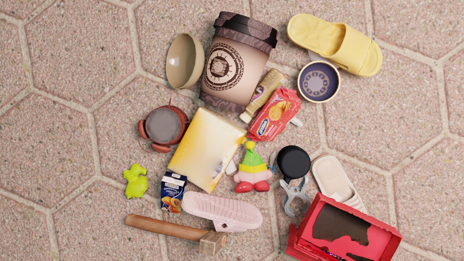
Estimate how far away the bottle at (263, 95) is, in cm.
92.1
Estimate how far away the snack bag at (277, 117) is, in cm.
89.2
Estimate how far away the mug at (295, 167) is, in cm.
90.5
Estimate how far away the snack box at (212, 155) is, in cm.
91.4
